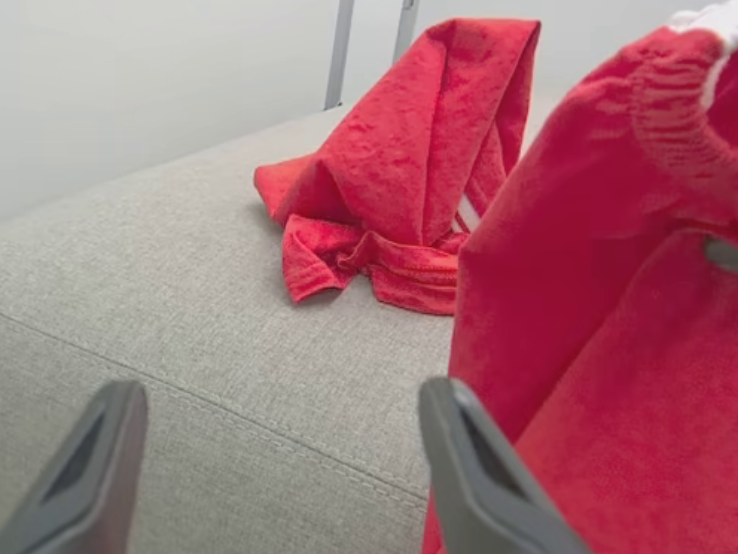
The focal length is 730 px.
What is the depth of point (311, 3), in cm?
132.0
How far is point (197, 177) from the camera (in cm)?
56.6
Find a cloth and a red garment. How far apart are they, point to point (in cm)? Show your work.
Cloth: at (717, 417), depth ≈ 17.7 cm
Red garment: at (414, 157), depth ≈ 38.8 cm
Offset in the image plane ≈ 12.7 cm
Depth offset = 38.8 - 17.7 = 21.1 cm
Straight-line distance = √(offset in the image plane² + depth offset²) = √(12.7² + 21.1²) = 24.6 cm
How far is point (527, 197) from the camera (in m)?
0.179
